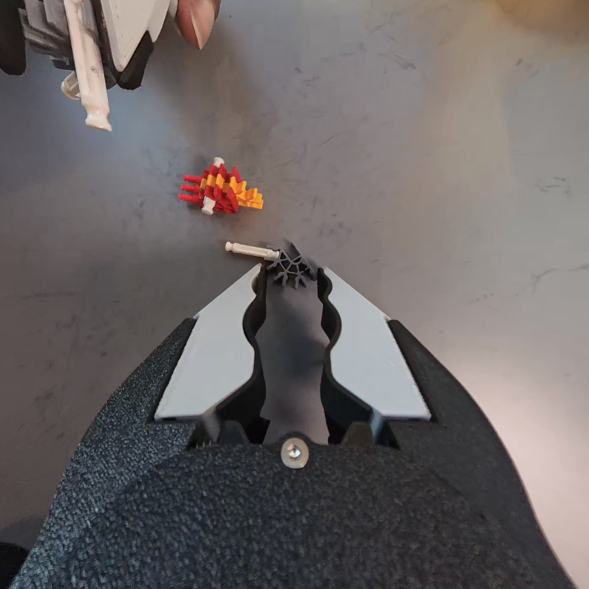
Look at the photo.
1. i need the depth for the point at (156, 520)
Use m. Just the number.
0.04
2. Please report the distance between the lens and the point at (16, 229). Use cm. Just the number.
15
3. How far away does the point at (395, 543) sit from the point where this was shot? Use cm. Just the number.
4
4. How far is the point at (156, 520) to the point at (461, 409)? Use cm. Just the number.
7
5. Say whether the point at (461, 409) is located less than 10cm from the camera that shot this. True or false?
true
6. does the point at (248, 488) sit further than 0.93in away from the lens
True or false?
true
